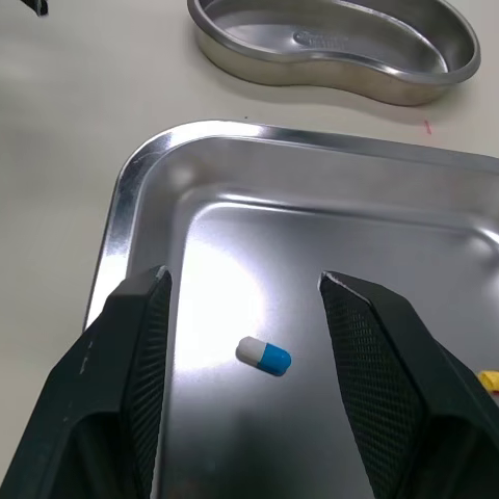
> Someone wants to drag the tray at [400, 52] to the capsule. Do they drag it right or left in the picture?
left
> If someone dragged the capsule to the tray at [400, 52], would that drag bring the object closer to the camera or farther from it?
farther
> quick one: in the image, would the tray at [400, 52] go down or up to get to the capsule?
down
